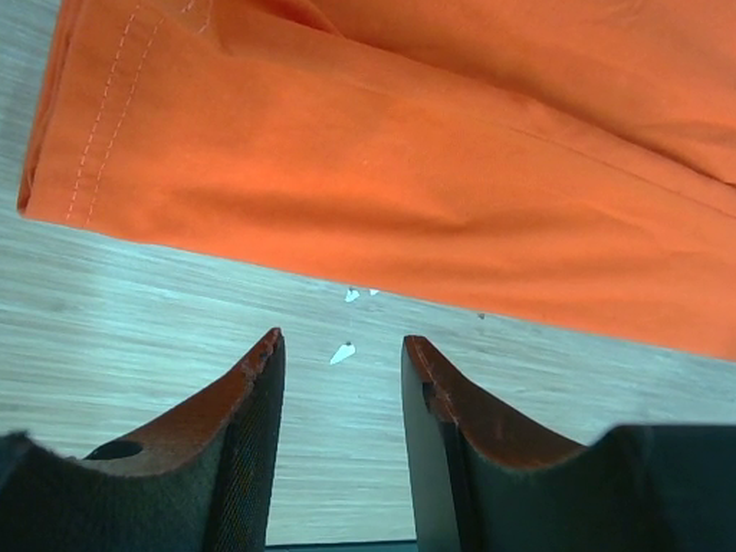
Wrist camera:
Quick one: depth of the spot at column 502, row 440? 7.7 centimetres
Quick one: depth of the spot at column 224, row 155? 18.0 centimetres
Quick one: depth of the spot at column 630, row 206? 25.2 centimetres
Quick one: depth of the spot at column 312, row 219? 20.7 centimetres
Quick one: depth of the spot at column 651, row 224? 26.5 centimetres
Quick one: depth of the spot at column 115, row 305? 21.7 centimetres
